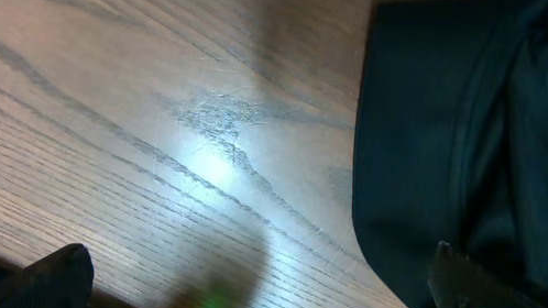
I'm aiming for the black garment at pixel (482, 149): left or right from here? right
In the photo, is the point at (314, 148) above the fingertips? yes
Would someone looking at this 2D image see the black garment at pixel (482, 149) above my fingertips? yes
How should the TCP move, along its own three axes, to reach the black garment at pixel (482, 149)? right: 13.7 cm, down: 3.2 cm, forward: 12.3 cm
